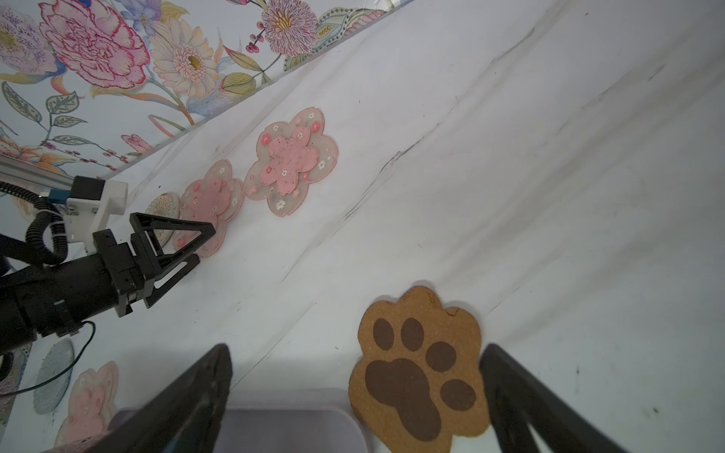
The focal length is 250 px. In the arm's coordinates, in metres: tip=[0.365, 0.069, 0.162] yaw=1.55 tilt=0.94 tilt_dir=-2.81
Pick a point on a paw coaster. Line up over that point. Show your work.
Paw coaster: pixel (416, 395)
Where the gripper would land: (422, 339)
Gap right in the picture ≈ -0.009 m
Gap up in the picture ≈ -0.039 m
Picture right, in the arm's axes = (cos(yaw), sin(yaw)) = (cos(1.55), sin(1.55)) = (0.021, 1.000)
Picture up, in the arm's axes = (-sin(yaw), cos(yaw)) = (-1.000, 0.021)
Move = gap right × picture right + gap up × picture up = -0.009 × (0.021, 1.000) + (-0.039) × (-1.000, 0.021) = (0.039, -0.010) m
Target = tip + move = (0.365, 0.069) + (0.039, -0.010) = (0.404, 0.059) m
Length of the move = √(0.039² + (-0.010)²) = 0.040 m
Already lined up (within 0.02 m)? 0.040 ≥ 0.02, so no
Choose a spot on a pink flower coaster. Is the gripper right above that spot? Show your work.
Pink flower coaster: pixel (295, 153)
Where the gripper would land: (422, 339)
Gap right in the picture ≈ -0.150 m
Gap up in the picture ≈ 0.220 m
Picture right, in the arm's axes = (cos(yaw), sin(yaw)) = (cos(1.55), sin(1.55)) = (0.021, 1.000)
Picture up, in the arm's axes = (-sin(yaw), cos(yaw)) = (-1.000, 0.021)
Move = gap right × picture right + gap up × picture up = -0.150 × (0.021, 1.000) + 0.220 × (-1.000, 0.021) = (-0.223, -0.145) m
Target = tip + move = (0.365, 0.069) + (-0.223, -0.145) = (0.142, -0.076) m
Length of the move = √((-0.223)² + (-0.145)²) = 0.266 m
Lined up (within 0.02 m)? 0.266 ≥ 0.02, so no
